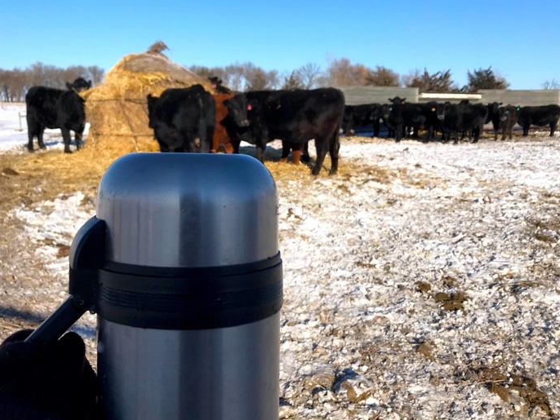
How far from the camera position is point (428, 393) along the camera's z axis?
2.98 metres

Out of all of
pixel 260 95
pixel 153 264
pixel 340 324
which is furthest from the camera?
pixel 260 95

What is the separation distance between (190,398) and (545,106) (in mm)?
21640

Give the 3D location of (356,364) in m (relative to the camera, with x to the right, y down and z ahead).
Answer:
(0.48, 0.97, 3.25)

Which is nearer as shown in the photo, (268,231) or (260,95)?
(268,231)

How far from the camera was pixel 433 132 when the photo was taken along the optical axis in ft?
60.5

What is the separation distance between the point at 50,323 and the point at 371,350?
9.07 ft

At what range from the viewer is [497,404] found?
288cm

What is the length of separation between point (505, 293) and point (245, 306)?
151 inches

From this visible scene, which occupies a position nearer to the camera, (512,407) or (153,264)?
(153,264)

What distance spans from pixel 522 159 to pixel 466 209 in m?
5.04

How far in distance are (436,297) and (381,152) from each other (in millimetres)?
8429

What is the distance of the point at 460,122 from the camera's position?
55.2 feet

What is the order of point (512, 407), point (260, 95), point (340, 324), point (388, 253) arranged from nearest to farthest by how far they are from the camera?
1. point (512, 407)
2. point (340, 324)
3. point (388, 253)
4. point (260, 95)

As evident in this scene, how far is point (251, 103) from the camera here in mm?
9774

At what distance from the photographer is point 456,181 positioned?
8.53 m

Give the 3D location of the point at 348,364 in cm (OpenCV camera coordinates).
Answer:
(43, 97, 326)

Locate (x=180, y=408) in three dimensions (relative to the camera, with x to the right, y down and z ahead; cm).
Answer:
(-17, 35, 90)

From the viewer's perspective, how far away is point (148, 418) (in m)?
0.90

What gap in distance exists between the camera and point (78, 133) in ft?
38.5

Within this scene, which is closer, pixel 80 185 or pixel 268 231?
pixel 268 231

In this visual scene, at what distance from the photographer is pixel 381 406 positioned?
112 inches

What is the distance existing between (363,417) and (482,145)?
45.0 feet
